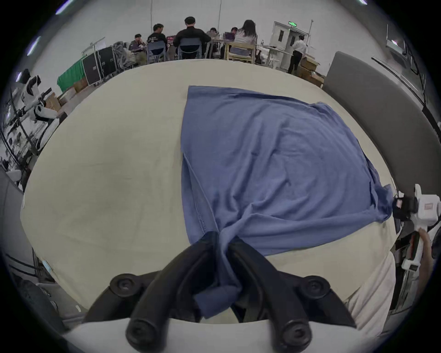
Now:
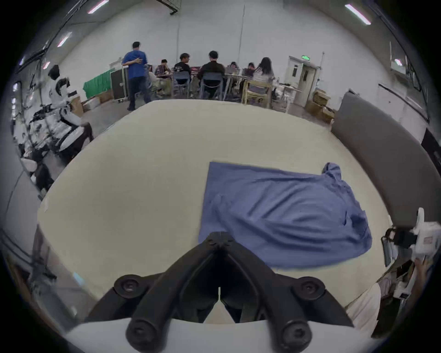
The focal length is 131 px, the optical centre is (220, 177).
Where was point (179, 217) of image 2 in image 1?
[129, 167]
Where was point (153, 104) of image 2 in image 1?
[127, 72]
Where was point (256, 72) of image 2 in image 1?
[237, 34]
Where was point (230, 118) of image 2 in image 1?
[205, 69]
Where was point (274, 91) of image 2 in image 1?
[259, 55]
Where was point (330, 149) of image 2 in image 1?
[323, 101]
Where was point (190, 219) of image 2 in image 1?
[141, 167]
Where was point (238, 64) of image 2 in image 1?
[219, 30]
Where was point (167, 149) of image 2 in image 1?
[129, 103]
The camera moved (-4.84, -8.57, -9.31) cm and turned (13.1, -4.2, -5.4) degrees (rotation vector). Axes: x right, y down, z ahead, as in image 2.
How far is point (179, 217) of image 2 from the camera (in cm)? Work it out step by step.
Match in image 1: (129, 167)
Lens distortion: too large to triangulate
Estimated depth ≈ 30.8 cm
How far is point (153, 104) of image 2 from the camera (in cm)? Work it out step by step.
Match in image 1: (127, 72)
Lens distortion: too large to triangulate
Estimated depth ≈ 103.7 cm
